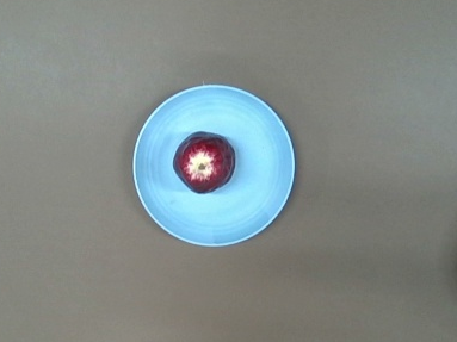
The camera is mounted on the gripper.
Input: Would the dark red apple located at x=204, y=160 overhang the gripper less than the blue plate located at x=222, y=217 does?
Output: yes
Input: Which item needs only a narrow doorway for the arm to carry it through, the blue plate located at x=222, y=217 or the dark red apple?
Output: the dark red apple
